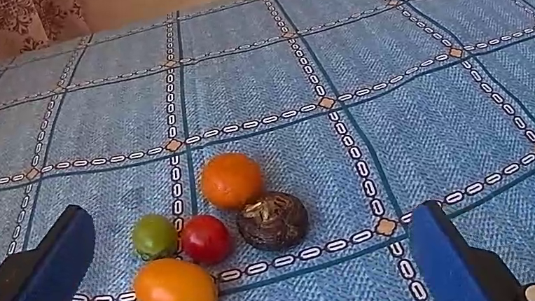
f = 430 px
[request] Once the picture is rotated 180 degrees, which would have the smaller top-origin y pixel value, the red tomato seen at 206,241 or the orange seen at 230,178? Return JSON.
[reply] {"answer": "the red tomato"}
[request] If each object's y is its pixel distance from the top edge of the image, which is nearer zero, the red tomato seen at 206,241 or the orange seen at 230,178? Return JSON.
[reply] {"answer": "the orange"}
